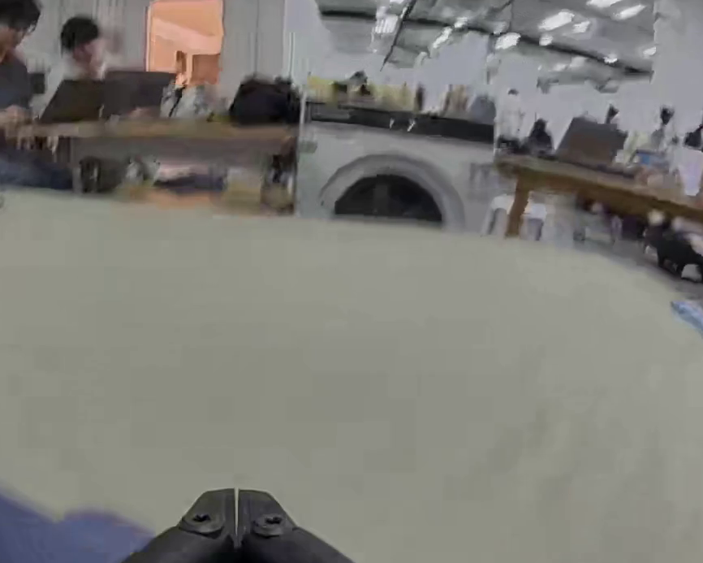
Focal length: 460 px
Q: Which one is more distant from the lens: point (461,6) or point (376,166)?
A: Point (461,6)
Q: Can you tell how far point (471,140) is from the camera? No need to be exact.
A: Approximately 128 cm
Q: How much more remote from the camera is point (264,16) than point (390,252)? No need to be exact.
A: Approximately 452 cm
